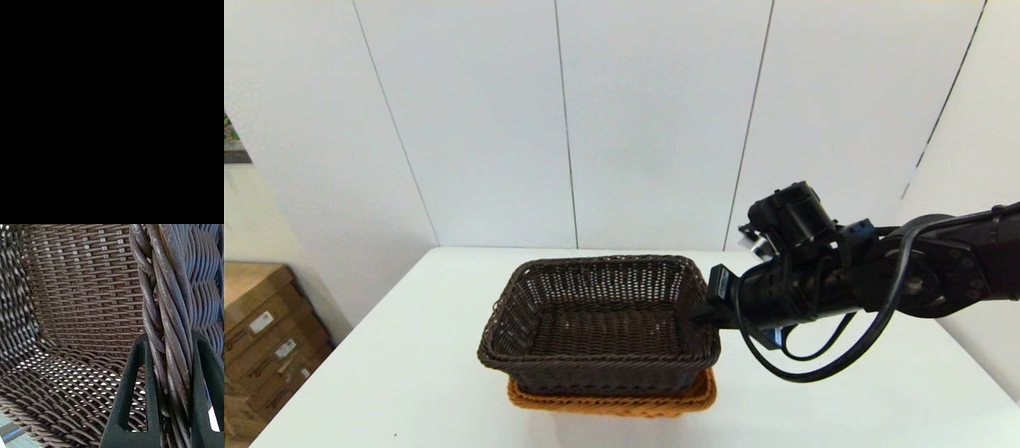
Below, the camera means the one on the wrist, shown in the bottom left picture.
* **camera-to-surface at (161, 385) distance:** 11.9 centimetres
* **measured depth of the surface at (184, 356):** 11.5 centimetres
* **lens-to-surface at (170, 251) distance:** 11.3 centimetres
